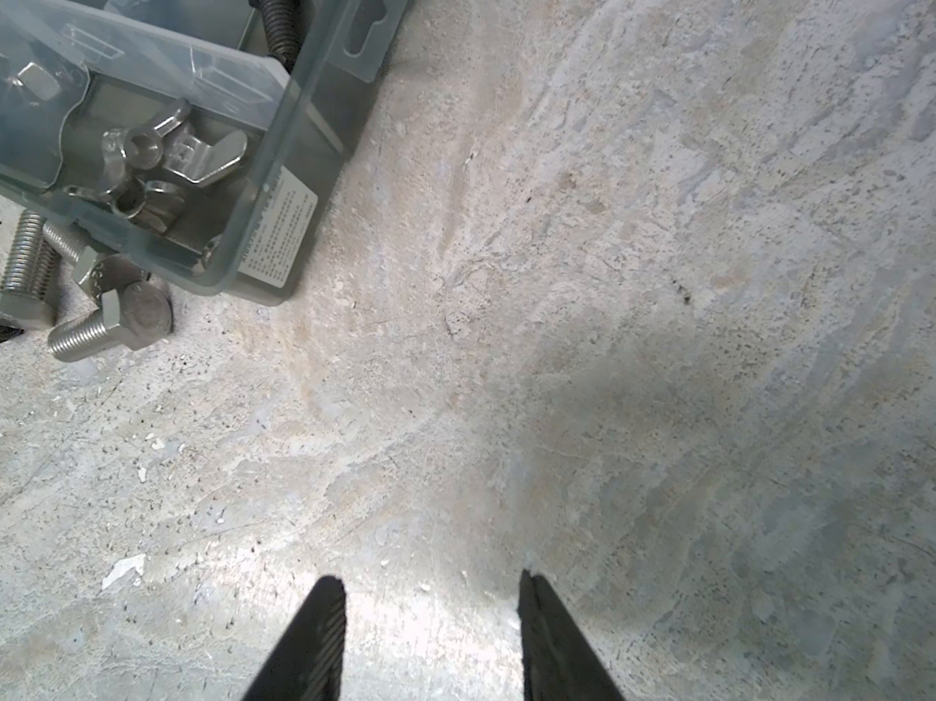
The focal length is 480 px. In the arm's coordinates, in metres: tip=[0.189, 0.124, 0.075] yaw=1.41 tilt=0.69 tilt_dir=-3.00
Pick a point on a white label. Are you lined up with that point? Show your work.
White label: at (278, 223)
Spot straight below the gripper: (471, 529)
Offset right in the picture: about -0.058 m
Offset up in the picture: about 0.095 m
Picture right, in the arm's axes = (cos(yaw), sin(yaw)) = (cos(1.41), sin(1.41)) = (0.160, 0.987)
Picture up, in the arm's axes = (-sin(yaw), cos(yaw)) = (-0.987, 0.160)
Move = offset right * picture right + offset up * picture up = -0.058 * (0.160, 0.987) + 0.095 * (-0.987, 0.160) = (-0.103, -0.042) m
New position = tip + move = (0.189, 0.124) + (-0.103, -0.042) = (0.086, 0.082) m
Length of the move = sqrt((-0.103)^2 + (-0.042)^2) = 0.111 m
Lined up (within 0.02 m)? 0.111 >= 0.02, so no
